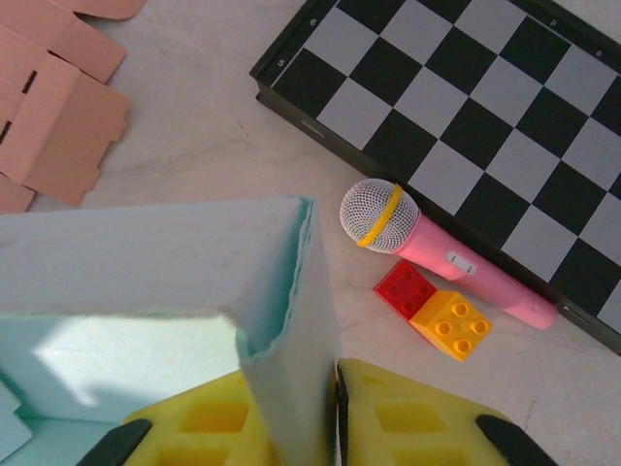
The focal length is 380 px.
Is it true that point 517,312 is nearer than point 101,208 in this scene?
Yes

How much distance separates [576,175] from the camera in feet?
0.884

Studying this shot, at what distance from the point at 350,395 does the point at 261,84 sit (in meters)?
0.254

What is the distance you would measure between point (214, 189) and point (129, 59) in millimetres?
135

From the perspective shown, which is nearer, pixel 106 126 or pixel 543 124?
pixel 543 124

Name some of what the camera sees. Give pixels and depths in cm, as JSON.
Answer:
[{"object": "pink microphone", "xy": [437, 255], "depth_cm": 26.8}, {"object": "checkerboard", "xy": [466, 107], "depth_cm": 27.4}]

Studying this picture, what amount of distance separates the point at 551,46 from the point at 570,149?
80 millimetres

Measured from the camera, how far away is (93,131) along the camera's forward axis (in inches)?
11.70

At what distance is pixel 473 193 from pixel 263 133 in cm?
16.9

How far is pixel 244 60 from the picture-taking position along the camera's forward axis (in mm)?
319

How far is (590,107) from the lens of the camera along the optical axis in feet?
0.902

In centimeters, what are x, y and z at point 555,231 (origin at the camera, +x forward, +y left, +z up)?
(26.5, -17.5, 0.2)

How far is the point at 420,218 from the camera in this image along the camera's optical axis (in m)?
0.266

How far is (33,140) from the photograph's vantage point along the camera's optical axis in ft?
0.945

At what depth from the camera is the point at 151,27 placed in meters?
0.321

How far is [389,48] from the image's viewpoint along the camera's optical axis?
0.279m

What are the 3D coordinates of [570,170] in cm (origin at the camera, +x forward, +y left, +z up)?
(27.0, -18.9, 4.6)
